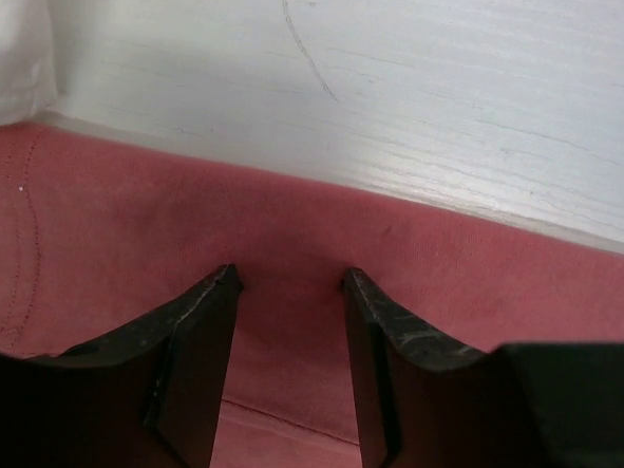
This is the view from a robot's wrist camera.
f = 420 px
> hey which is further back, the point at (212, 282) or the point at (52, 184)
point at (52, 184)
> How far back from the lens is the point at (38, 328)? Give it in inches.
6.3
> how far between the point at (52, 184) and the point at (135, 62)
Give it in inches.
2.1
